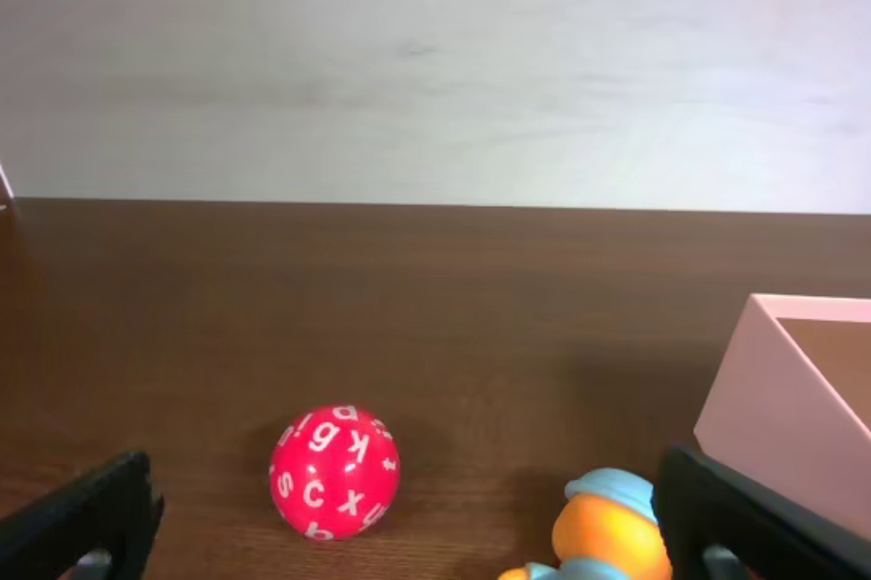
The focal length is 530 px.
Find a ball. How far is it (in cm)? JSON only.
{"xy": [336, 456], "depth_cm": 23.9}
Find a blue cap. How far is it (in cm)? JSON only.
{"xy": [612, 484], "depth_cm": 23.5}
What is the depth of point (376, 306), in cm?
44.2
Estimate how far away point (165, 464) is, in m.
0.304
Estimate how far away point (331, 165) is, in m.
0.611
